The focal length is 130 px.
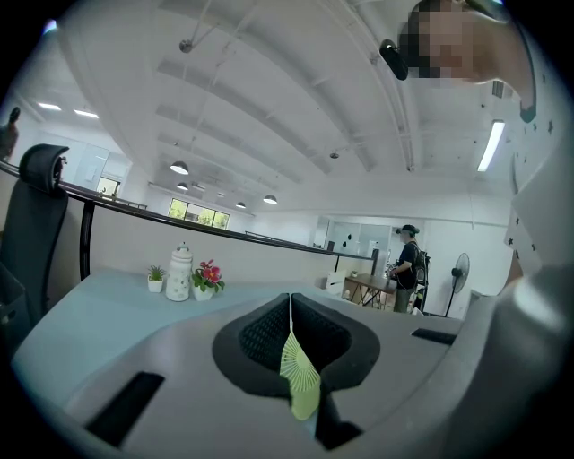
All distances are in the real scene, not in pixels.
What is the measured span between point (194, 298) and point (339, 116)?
11.307 ft

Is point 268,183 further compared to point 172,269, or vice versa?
point 268,183

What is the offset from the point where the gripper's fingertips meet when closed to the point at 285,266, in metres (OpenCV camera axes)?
(-0.025, 0.212, 0.778)

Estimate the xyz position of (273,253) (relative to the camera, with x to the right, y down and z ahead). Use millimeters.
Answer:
(-92, 159, 813)

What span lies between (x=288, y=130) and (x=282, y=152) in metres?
0.920

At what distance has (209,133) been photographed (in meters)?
3.010

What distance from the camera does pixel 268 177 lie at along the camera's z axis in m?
5.334

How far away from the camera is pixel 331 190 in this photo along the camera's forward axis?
450.7 cm

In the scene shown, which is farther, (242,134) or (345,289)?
(242,134)

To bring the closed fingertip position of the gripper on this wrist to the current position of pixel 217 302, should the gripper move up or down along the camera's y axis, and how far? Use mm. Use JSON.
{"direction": "down", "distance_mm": 223}

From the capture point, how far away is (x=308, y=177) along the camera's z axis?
16.832ft

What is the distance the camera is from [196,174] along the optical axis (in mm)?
4832

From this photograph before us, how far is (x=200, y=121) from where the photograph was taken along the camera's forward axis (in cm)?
267.3

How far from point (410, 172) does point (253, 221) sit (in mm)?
6055

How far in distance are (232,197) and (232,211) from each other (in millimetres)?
629

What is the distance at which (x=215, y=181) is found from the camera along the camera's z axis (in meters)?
5.128

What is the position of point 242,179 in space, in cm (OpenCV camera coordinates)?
(-196.2, -205.5, 549.6)

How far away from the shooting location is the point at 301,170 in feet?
15.645

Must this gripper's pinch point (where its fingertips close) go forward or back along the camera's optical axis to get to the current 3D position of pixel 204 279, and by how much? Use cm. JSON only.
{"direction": "forward", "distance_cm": 27.7}

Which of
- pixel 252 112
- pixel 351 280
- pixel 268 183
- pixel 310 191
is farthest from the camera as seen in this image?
pixel 268 183

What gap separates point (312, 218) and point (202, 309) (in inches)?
193.88

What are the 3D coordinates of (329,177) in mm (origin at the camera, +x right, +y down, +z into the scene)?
(1495, -1818, 4609)

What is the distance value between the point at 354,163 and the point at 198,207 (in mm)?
5719

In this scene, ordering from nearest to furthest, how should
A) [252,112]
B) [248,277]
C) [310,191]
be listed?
[248,277], [252,112], [310,191]

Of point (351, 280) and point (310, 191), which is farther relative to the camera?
point (310, 191)

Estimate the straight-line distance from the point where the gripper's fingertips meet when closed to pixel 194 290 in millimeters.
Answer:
467

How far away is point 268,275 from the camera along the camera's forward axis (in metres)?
0.797
